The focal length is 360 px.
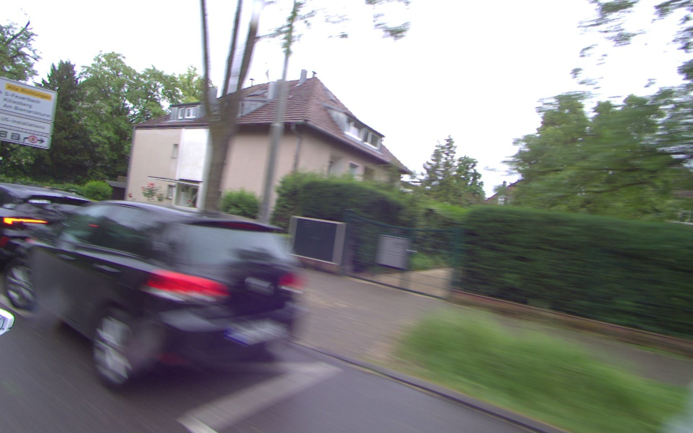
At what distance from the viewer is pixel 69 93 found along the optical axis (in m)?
32.7

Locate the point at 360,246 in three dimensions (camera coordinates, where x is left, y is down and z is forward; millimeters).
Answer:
(-354, 544, 9980)

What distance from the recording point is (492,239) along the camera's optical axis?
299 inches

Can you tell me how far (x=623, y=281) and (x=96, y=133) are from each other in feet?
125

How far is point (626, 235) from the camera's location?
6405 mm

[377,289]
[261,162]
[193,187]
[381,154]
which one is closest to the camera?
[377,289]

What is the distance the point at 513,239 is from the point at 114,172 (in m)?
38.4

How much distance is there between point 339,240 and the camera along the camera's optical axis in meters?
9.43

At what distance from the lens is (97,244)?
3412mm

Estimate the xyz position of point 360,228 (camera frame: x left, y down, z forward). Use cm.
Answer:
(-35, 8, 988)

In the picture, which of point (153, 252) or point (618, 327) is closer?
point (153, 252)

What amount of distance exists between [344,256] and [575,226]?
525 cm

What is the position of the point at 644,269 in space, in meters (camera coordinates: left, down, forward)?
(-5.24, 0.73, 6.30)

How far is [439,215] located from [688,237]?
9.91m

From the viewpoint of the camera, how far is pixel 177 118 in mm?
25007

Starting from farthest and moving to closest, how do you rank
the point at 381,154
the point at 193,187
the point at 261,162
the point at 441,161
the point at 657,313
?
the point at 441,161
the point at 381,154
the point at 193,187
the point at 261,162
the point at 657,313

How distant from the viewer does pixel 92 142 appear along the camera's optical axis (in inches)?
1294

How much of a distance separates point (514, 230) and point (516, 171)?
389 cm

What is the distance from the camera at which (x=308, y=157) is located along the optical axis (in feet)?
61.2

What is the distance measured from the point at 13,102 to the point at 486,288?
1787cm

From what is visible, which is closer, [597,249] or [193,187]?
[597,249]

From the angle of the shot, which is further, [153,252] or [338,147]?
[338,147]

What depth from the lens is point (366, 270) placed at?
35.3ft
